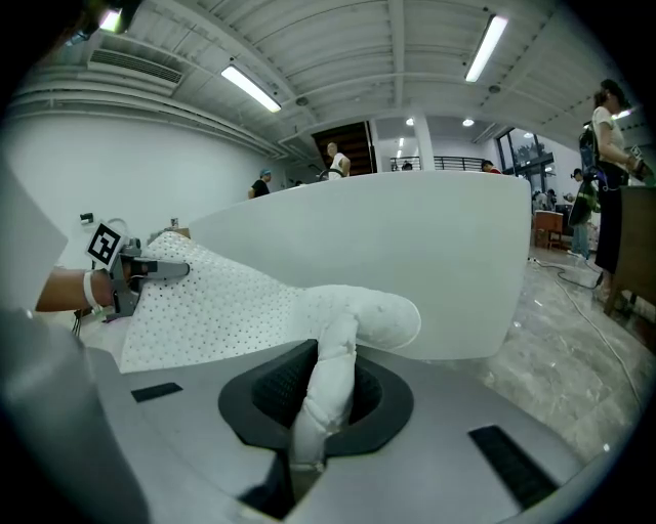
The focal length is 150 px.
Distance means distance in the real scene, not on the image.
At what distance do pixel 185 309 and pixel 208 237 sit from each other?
0.515m

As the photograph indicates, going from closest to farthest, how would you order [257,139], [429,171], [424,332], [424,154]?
1. [429,171]
2. [424,332]
3. [424,154]
4. [257,139]

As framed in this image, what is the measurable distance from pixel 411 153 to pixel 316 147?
2.291 metres

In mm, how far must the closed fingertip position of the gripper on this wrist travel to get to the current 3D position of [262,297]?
273

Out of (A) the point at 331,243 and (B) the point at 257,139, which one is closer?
(A) the point at 331,243

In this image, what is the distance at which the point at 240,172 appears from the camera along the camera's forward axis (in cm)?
276.5

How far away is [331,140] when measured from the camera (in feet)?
10.296

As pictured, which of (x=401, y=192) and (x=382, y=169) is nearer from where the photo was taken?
(x=401, y=192)

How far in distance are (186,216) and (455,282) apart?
303.2 cm

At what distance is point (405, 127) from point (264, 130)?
2.884 metres

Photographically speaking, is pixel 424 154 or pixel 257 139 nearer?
pixel 424 154

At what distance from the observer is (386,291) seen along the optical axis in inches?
15.76

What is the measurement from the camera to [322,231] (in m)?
0.418

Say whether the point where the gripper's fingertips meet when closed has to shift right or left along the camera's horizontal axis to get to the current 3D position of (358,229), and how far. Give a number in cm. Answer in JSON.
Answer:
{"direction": "right", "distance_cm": 8.9}

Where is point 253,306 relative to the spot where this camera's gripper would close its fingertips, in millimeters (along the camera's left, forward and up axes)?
(151, 208, -42)

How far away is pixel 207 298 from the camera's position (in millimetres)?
254

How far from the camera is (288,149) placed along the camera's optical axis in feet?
10.996

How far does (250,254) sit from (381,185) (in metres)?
0.476

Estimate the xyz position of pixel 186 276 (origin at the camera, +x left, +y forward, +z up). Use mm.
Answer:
(266, 235, -26)

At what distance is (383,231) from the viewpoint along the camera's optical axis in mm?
365

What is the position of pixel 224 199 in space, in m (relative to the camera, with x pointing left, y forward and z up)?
(1.913, 2.516, 1.215)

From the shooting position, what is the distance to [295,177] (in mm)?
4378

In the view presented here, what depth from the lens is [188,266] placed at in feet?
0.800

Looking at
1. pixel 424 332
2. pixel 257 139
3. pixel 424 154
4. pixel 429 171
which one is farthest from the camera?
pixel 257 139

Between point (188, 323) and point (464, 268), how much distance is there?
24.00 inches

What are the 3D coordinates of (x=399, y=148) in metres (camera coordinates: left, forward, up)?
(-1.581, 2.731, 2.477)

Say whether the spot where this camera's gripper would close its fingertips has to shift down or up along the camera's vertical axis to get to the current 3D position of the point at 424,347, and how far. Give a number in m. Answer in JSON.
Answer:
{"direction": "down", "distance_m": 0.209}
